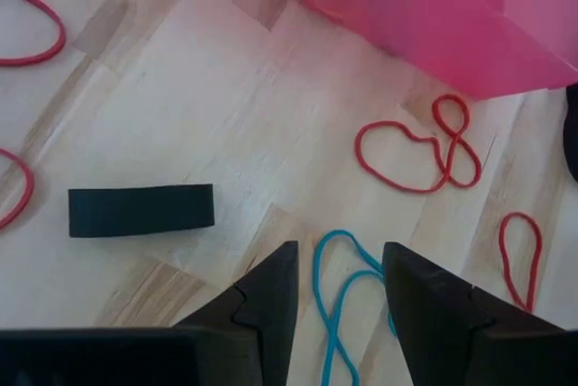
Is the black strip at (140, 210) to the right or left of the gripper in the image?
Left
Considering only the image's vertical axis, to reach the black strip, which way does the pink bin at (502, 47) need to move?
Down
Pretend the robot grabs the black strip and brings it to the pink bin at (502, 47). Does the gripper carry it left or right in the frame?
Right
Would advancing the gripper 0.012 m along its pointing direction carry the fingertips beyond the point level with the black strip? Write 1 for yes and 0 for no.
0
